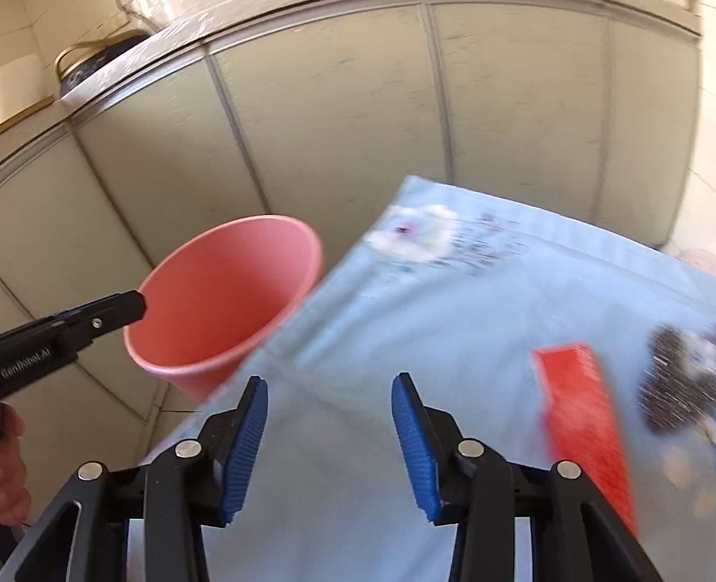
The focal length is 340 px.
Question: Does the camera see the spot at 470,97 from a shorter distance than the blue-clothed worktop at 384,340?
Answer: No

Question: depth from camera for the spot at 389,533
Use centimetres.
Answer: 15.1 cm

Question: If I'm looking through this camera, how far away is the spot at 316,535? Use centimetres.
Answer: 15.5 cm

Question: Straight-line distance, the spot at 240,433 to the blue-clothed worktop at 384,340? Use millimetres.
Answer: 169 mm

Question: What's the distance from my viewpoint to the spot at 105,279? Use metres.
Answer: 0.628 m

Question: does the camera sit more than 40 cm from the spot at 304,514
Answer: No

